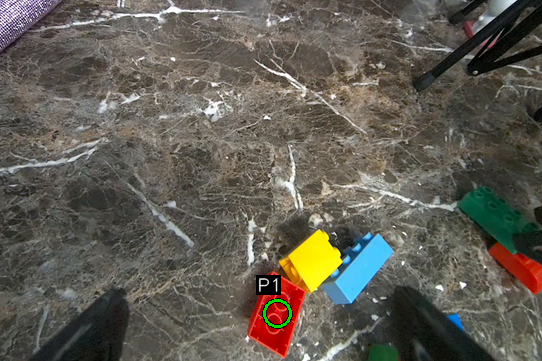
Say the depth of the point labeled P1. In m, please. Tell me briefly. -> About 0.22 metres from the camera.
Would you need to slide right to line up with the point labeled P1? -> Yes.
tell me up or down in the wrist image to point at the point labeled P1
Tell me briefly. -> Head down to aim at the point labeled P1.
